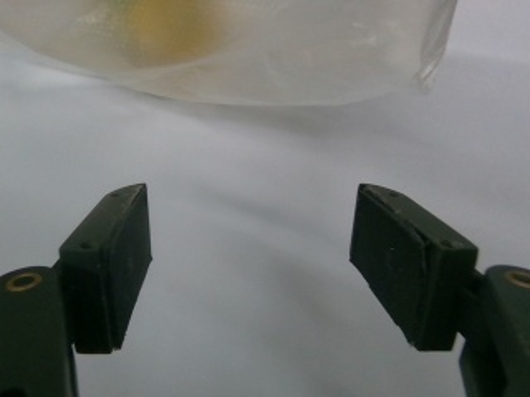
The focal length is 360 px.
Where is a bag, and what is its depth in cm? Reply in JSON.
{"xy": [212, 50], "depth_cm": 21.9}
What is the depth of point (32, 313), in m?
0.060
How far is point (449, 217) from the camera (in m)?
0.143
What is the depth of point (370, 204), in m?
0.093
